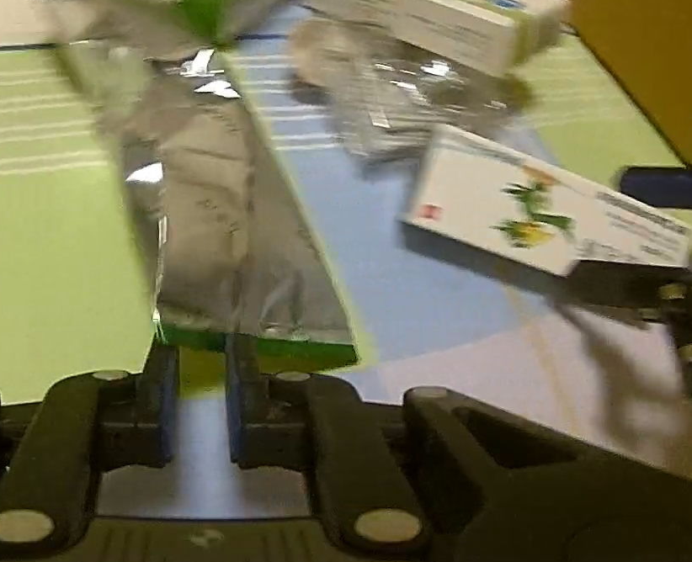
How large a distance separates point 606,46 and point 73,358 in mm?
360

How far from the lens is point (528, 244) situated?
0.766 feet

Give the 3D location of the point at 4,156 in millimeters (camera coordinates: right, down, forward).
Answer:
(-126, -45, 206)

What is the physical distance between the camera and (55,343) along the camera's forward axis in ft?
0.590

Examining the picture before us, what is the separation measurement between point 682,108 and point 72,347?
34.8 cm

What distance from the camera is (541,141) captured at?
0.309 meters

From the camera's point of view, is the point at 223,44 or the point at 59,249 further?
the point at 223,44

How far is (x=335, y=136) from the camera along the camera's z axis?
264 millimetres

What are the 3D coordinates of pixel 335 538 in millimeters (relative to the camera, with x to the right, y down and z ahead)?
(0, 28, 65)

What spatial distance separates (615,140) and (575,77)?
50 mm

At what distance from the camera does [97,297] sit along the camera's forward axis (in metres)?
0.193

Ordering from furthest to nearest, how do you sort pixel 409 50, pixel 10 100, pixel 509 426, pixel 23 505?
pixel 409 50 > pixel 10 100 > pixel 509 426 > pixel 23 505

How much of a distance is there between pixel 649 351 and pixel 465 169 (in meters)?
0.123

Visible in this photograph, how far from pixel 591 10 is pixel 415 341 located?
0.276 metres

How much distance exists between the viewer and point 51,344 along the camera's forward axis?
179 millimetres

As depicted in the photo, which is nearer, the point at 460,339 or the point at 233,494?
the point at 233,494

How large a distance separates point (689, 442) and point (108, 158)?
0.270 m

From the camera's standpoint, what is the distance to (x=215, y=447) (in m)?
0.181

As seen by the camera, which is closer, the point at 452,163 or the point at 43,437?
the point at 43,437

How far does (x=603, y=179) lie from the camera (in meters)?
0.310

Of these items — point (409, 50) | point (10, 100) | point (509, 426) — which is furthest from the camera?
point (409, 50)

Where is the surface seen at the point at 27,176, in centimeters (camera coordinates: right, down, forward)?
(-11.5, -3.7, 20.5)

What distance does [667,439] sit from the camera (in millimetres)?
237
